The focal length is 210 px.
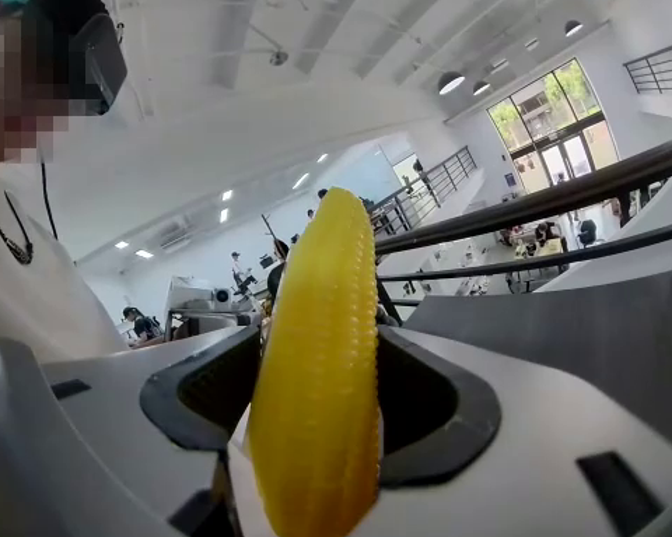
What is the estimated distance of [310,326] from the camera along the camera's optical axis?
0.250 ft

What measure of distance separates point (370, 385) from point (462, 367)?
3.4cm

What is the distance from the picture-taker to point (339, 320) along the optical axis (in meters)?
0.079

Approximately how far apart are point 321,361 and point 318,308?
0.019 metres

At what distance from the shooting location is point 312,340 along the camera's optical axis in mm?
75

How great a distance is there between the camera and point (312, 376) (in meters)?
0.071

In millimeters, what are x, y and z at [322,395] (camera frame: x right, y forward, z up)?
(-4, 69, -43)

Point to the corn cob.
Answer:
(317, 435)

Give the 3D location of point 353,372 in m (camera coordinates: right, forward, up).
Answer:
(0.007, 0.075, -0.038)

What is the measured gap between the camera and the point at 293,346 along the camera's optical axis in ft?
0.241

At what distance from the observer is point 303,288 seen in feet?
0.267

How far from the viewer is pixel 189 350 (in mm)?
63

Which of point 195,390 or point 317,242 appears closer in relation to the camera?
point 195,390

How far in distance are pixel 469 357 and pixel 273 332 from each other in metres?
0.068

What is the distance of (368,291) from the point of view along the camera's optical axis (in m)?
0.090

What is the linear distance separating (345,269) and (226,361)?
5.7 cm

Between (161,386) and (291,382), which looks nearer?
(161,386)
